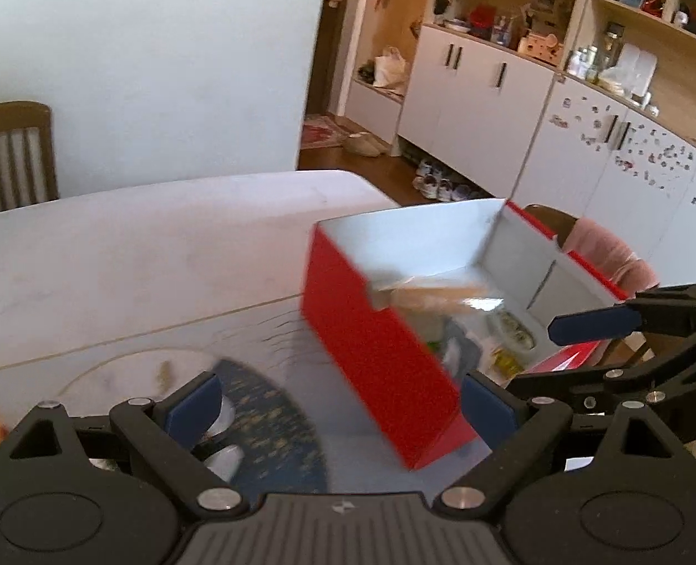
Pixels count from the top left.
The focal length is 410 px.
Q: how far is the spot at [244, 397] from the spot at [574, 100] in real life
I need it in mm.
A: My estimate is 1938 mm.
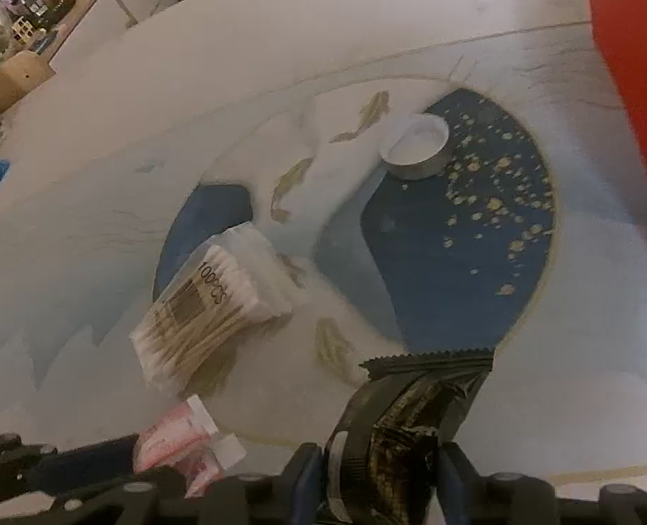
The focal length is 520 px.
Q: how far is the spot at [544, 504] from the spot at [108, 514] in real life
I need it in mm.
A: My estimate is 74 mm.
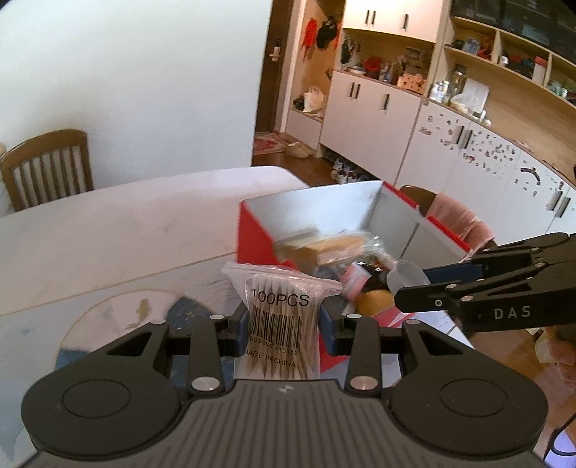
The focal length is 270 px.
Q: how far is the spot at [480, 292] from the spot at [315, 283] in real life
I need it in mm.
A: My estimate is 94 mm.
